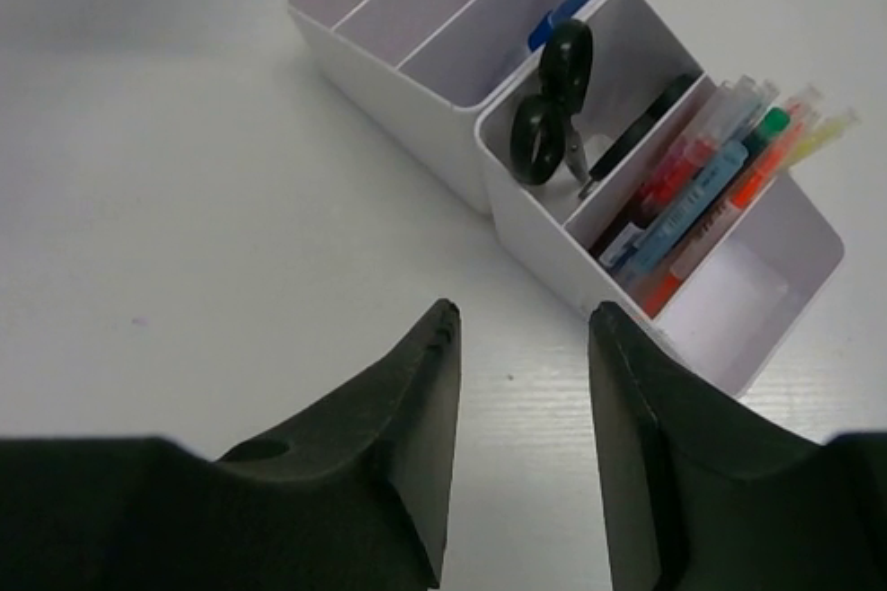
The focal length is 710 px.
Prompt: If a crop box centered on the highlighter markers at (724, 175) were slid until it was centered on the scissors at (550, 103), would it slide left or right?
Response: left

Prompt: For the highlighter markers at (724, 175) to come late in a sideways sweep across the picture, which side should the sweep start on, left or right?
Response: left

